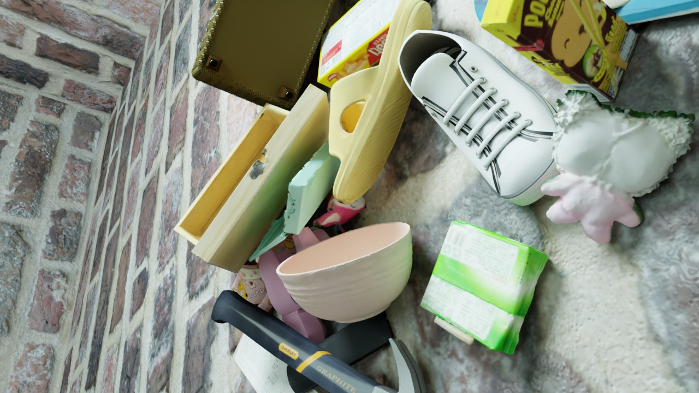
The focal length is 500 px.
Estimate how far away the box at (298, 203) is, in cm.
65.3
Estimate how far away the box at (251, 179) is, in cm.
70.4
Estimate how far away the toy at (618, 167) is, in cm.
37.8
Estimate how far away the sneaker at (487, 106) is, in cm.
48.7
